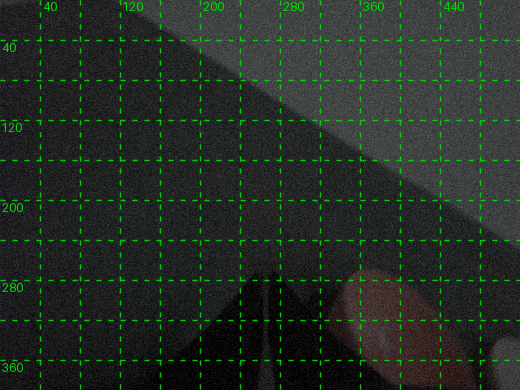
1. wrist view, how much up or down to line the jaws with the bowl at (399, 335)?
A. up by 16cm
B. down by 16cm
B
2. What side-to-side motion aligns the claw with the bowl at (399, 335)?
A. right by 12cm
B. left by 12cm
A
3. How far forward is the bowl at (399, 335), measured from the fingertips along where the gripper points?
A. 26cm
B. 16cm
B
